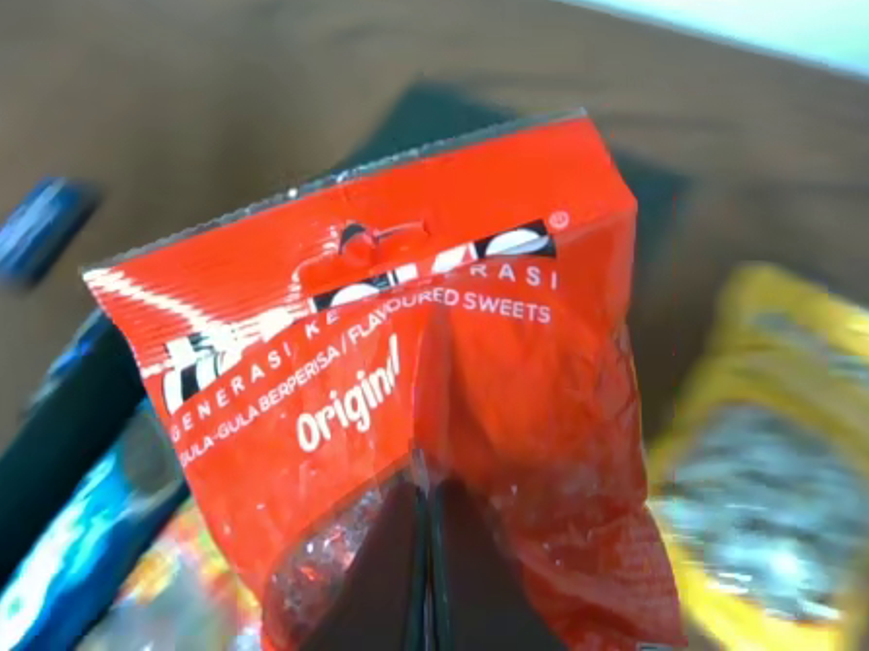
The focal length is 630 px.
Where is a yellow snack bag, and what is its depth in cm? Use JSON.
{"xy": [836, 420], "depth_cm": 27.0}
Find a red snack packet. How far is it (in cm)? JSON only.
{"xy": [378, 319], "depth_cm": 11.3}
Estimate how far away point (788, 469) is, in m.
0.265
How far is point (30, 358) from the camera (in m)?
0.409
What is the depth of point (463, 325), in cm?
11.3
